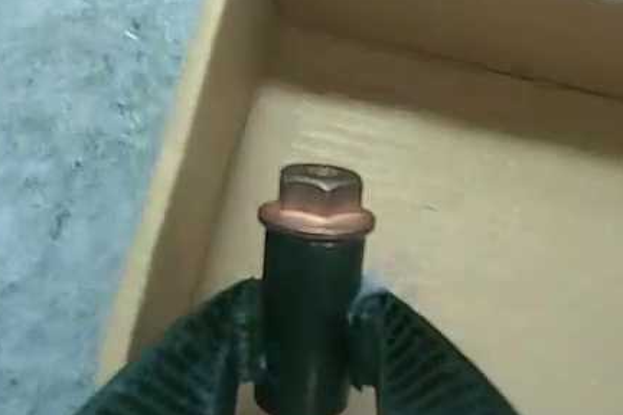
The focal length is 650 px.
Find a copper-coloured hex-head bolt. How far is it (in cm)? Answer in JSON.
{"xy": [317, 206], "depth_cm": 11.1}
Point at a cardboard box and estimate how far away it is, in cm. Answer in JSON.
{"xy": [567, 149], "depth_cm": 17.2}
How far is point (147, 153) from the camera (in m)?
0.165
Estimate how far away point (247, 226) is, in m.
0.162
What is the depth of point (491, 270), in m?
0.164
